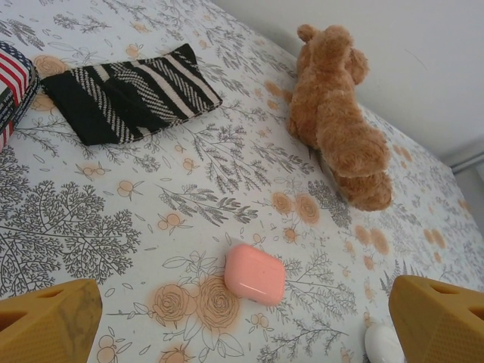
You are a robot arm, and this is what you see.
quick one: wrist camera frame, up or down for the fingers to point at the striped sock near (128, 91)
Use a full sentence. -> Going by the hand-eye camera, the hand must shift toward the striped sock near (128, 91) up.
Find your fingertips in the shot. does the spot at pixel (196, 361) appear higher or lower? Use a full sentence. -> The spot at pixel (196, 361) is lower in the shot.
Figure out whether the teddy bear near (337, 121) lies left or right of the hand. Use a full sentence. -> For alignment with the teddy bear near (337, 121), the direction of travel is right.
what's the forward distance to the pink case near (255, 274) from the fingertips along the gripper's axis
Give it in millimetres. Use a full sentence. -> The gripper's remaining advance to be level with the pink case near (255, 274) is 126 mm.
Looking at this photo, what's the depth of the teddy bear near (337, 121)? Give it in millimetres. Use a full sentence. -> From where the picture was taken, the teddy bear near (337, 121) is about 344 mm away.
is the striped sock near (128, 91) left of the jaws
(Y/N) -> Y
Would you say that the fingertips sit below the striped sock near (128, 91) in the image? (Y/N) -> Y.
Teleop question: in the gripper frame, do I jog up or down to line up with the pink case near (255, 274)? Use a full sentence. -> To aim directly at the pink case near (255, 274), the end effector must shift, in its own frame, down.
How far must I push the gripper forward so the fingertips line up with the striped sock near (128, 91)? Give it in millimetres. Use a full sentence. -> Along the gripper's pointing direction, the striped sock near (128, 91) lies ahead of the fingertips by 212 mm.
